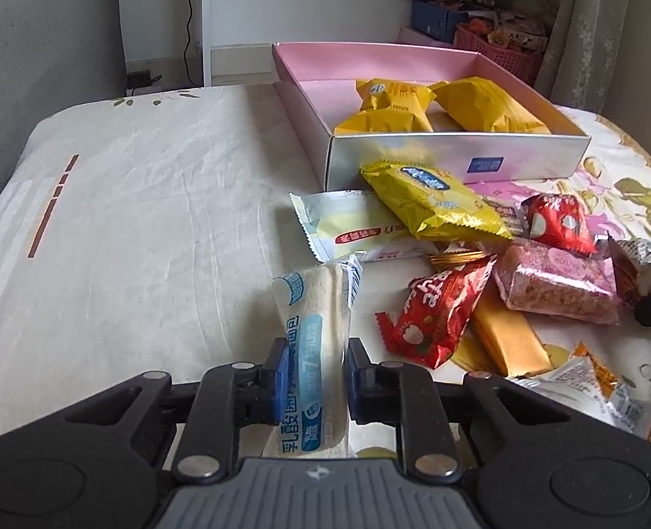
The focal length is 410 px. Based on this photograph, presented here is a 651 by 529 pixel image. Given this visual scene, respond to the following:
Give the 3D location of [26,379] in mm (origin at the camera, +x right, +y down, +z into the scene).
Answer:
(-146, 58, 152)

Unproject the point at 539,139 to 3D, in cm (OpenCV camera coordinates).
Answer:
(16.9, -9.7, 27.5)

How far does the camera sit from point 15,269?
19.4 cm

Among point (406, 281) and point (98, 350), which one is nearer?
point (98, 350)

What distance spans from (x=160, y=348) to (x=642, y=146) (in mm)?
1148

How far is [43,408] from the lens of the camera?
0.14 metres

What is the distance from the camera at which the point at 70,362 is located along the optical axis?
0.16m

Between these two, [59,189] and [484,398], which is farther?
[59,189]

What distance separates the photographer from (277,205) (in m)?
0.25

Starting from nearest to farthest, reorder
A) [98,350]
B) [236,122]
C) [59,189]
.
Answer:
[98,350] < [59,189] < [236,122]

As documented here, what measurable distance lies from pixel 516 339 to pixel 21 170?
0.37 metres

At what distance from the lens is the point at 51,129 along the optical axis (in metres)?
0.30

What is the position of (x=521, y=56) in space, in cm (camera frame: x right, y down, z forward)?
(51.0, -53.2, 85.3)

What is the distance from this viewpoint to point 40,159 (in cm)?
26.4

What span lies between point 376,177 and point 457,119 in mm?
159

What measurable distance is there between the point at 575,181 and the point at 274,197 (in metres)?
0.28

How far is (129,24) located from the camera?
866 mm

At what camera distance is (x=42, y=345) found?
166mm

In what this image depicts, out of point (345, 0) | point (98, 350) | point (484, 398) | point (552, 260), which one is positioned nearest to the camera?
point (484, 398)

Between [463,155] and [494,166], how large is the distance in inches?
1.43

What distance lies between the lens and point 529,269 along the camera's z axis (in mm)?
195

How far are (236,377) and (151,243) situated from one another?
0.15 metres
